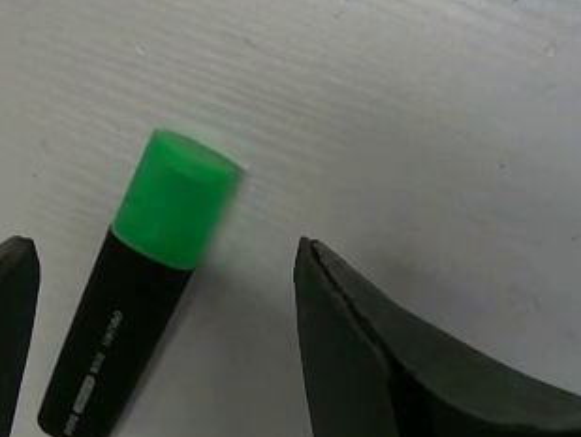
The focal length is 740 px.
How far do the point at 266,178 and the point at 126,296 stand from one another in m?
0.05

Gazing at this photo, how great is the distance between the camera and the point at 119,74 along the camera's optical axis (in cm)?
20.9

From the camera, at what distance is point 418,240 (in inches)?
8.28

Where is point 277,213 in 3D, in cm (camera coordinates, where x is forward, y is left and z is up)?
(21.4, 0.4, 0.2)

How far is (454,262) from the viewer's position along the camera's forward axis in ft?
0.69

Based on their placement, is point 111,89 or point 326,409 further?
point 111,89

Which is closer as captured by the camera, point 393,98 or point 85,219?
point 393,98

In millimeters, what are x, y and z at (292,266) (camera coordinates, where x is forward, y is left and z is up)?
(217, 0, -14)

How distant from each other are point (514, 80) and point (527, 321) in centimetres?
6.6

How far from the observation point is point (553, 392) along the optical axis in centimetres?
8.2

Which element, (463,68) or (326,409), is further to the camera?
(463,68)

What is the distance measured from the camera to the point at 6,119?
0.22 meters

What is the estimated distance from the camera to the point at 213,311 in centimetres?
22.4

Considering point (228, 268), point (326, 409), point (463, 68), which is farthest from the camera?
point (228, 268)

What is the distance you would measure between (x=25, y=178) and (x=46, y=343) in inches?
2.16

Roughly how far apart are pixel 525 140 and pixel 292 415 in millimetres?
104

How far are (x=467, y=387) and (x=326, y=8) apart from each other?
0.457ft

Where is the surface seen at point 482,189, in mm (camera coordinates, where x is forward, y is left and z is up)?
(205, -51, 8)

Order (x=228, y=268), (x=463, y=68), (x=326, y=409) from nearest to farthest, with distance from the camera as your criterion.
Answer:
1. (x=326, y=409)
2. (x=463, y=68)
3. (x=228, y=268)

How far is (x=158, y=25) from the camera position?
20.4 centimetres

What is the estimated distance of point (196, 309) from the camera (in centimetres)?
22.4

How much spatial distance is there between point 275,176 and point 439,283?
0.178 feet

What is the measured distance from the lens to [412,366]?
3.43 inches
